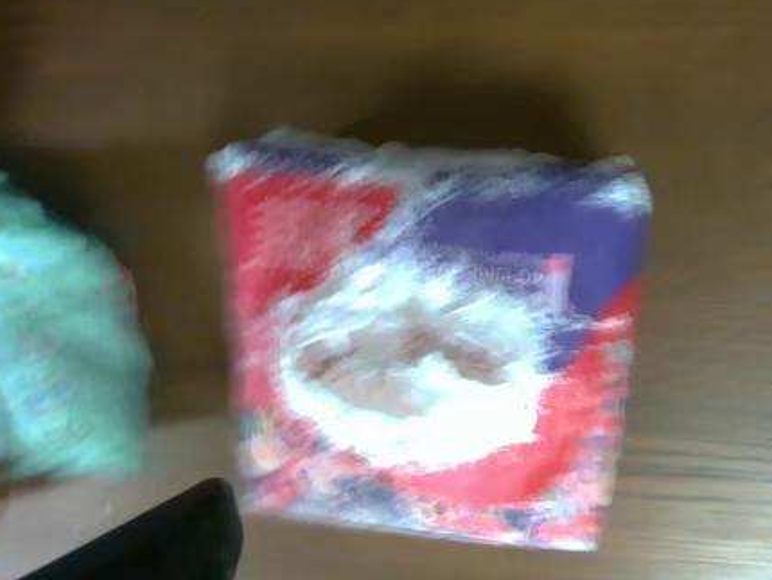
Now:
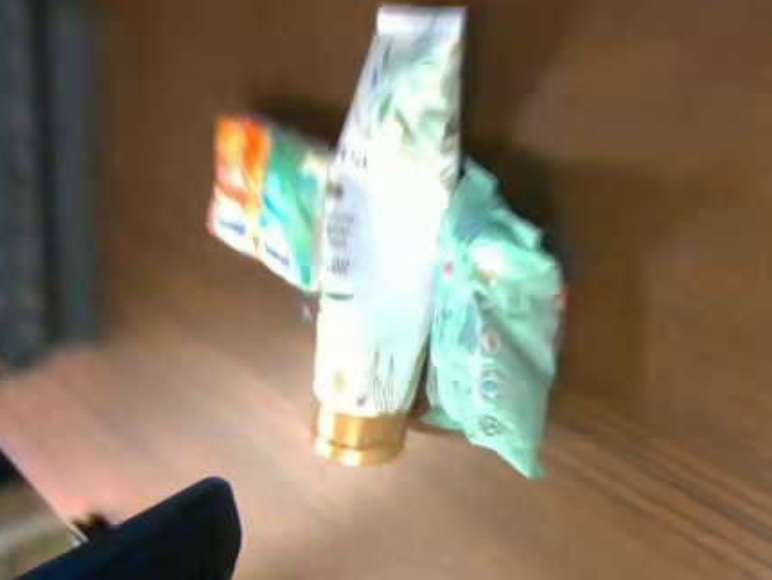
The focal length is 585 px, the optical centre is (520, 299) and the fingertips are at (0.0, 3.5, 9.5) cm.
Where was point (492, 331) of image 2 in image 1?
[43, 331]
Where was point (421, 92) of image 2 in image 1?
out of view
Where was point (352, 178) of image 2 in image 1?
out of view
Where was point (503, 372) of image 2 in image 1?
[69, 370]
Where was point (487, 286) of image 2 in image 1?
out of view
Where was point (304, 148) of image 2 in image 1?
out of view
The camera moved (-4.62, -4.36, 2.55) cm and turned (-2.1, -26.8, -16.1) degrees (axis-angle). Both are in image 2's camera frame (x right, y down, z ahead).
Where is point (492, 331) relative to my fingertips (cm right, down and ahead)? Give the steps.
Same point in image 1: (43, 331)
Lens distortion: small
Corrected for the turn = (43, 331) rotated by (2.1, 26.8, 16.1) degrees = (398, 232)
Shift in y = 232 - 331 = -99 px
Pixels from centre = 232 - 299 = -67 px
Depth = (focal length * move down - pixels from centre * move ahead) / shift = (585 * (-4.36) - (-67) * 2.55) / (-99) = (-2550.6 - (-170.85)) / (-99) = -2379.75 / (-99) = 24.0 cm
Right of the camera = (x - centre x) * depth / focal length = (492 - 520) * 24.0 / 585 = -1.1 cm
Down from the camera = (y - centre y) * depth / focal length = (331 - 299) * 24.0 / 585 = 1.3 cm
From the fingertips = (right, down, depth) - fingertips = (-1.1, 1.3, 24.0) - (0.0, 3.5, 9.5) = (-1.1, -2.2, 14.5) cm
Between the fingers? no
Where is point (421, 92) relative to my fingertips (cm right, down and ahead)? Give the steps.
Same point in image 1: out of view, so can't triangulate
Depth by eye: about 23.8 cm
Right of the camera = (x - centre x) * depth / focal length = (421 - 520) * 23.8 / 585 = -4.0 cm
Down from the camera = (y - centre y) * depth / focal length = (92 - 299) * 23.8 / 585 = -8.4 cm
From the fingertips = (right, down, depth) - fingertips = (-4.0, -8.4, 23.8) - (0.0, 3.5, 9.5) = (-4.0, -11.9, 14.3) cm
Between the fingers? no
